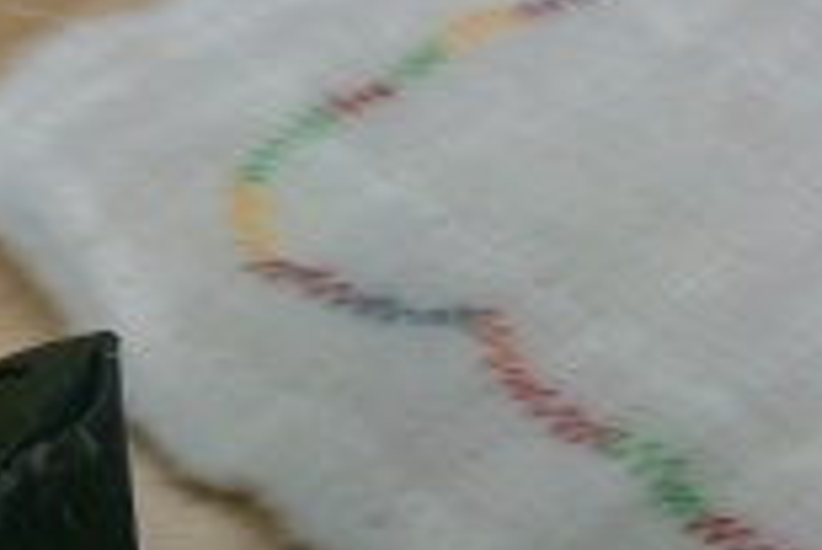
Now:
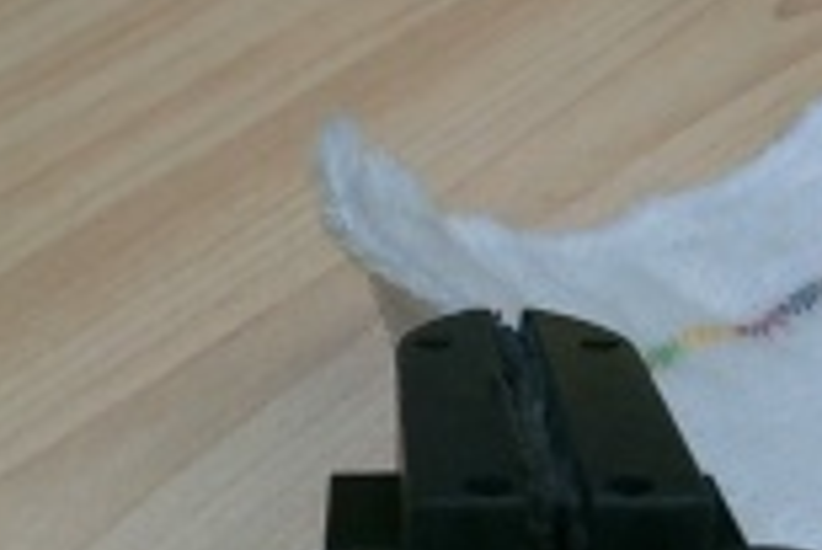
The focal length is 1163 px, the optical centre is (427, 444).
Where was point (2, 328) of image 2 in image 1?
out of view
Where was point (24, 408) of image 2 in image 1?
out of view
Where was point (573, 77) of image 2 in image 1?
out of view
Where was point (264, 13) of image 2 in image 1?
out of view
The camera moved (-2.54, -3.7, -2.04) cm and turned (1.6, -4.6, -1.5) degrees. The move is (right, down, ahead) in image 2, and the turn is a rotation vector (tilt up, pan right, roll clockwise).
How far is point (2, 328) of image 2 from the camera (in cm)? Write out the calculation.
Match in image 1: out of view, so can't triangulate
Depth by eye ≈ 18.0 cm
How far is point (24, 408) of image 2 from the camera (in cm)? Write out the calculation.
Match in image 1: out of view, so can't triangulate
Depth by eye ≈ 17.3 cm
